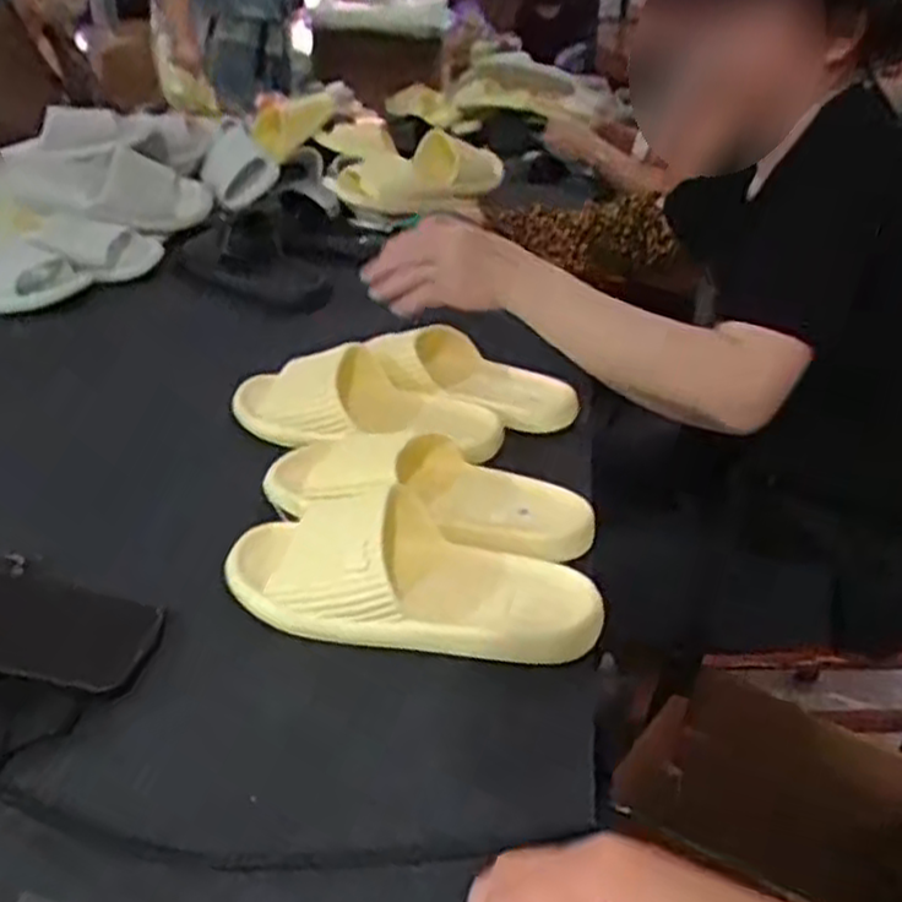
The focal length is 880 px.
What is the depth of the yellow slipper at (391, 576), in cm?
58.1
